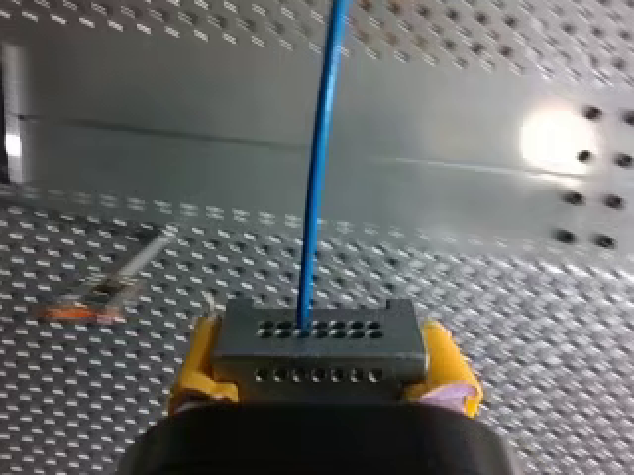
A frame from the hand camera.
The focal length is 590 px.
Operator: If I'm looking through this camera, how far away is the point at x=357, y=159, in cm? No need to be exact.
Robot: Approx. 44 cm
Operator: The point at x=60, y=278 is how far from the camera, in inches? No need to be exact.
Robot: Approx. 19 in
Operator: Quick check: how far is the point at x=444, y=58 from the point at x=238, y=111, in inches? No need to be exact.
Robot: Approx. 6 in
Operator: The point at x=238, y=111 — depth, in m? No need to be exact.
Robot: Approx. 0.44 m
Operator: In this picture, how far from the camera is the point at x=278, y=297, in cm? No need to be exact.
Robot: Approx. 47 cm
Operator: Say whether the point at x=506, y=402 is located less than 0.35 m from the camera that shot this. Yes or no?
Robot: No
